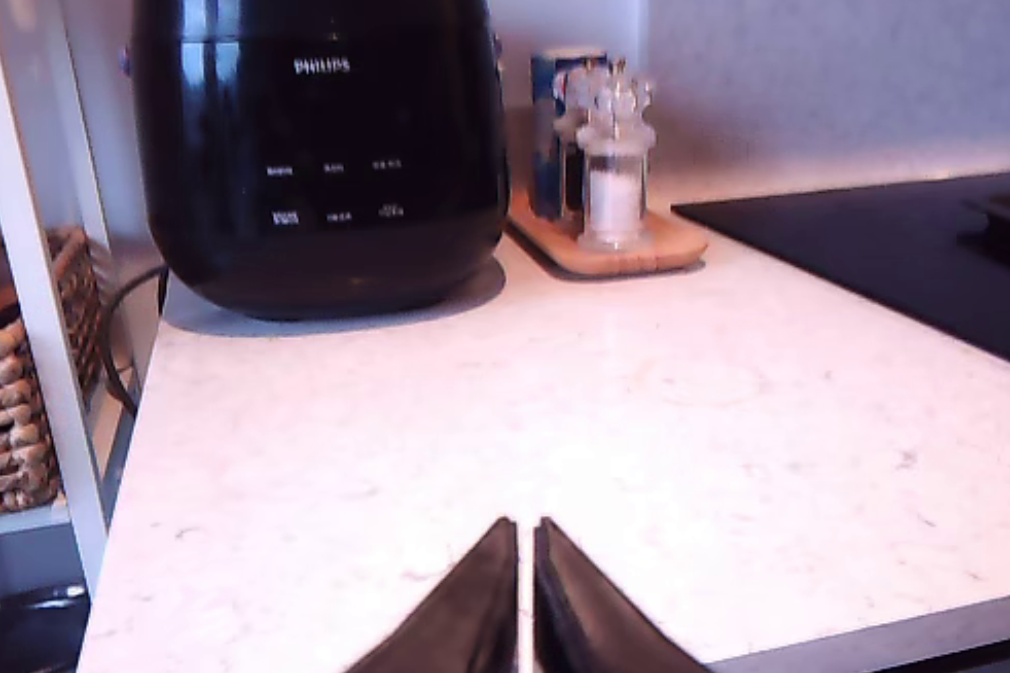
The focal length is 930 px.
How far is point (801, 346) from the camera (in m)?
0.547
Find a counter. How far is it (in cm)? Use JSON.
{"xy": [620, 449], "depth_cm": 43.1}
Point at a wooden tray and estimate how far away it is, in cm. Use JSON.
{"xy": [626, 260], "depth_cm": 70.1}
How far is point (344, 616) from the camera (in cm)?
32.3
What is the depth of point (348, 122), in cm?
54.9
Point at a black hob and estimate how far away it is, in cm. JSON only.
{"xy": [990, 264], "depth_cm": 71.0}
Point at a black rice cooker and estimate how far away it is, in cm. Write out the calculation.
Pixel: (321, 132)
Edge pixels: (140, 149), (501, 118)
Apparent size = sqrt((501 - 140)**2 + (149 - 118)**2) = 362 px
Physical size ~ 22.1 cm
Distance = focal length * physical size / apparent size = 930 * 22.1 / 362 = 56.8 cm
